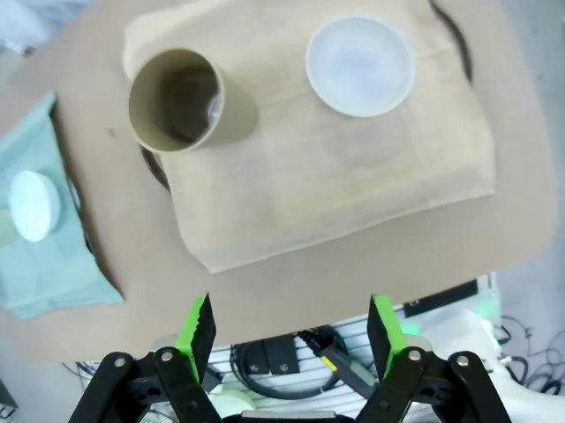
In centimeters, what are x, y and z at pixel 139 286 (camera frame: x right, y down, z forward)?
(-22.6, 10.7, 46.1)

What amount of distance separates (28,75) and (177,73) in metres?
0.41

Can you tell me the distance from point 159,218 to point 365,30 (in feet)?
1.18

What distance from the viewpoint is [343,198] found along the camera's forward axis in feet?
1.22

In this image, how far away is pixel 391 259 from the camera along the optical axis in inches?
15.87

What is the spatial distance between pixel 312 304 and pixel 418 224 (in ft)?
0.59

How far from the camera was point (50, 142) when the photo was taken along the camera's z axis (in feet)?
1.34

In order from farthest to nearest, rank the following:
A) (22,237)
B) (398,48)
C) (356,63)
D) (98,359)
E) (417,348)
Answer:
(98,359), (22,237), (356,63), (398,48), (417,348)

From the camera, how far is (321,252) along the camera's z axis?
16.23 inches

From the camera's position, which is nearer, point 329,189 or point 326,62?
point 326,62

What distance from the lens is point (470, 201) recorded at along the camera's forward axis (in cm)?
37.3

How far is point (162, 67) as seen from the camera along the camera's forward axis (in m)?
0.24

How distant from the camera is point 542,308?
1.27 meters

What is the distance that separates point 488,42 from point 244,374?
2.423 feet

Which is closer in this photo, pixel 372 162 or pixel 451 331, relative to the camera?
pixel 372 162

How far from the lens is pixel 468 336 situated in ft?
1.56

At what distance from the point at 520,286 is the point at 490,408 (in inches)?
64.99

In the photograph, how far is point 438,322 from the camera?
1.780 ft

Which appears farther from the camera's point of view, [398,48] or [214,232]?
[214,232]

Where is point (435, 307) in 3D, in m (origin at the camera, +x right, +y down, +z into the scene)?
(0.289, 0.171, 0.551)

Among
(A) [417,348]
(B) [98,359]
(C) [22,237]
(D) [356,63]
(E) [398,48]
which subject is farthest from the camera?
(B) [98,359]

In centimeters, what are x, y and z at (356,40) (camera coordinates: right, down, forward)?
(8.3, -20.4, 32.3)

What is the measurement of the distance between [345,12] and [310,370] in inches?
25.08
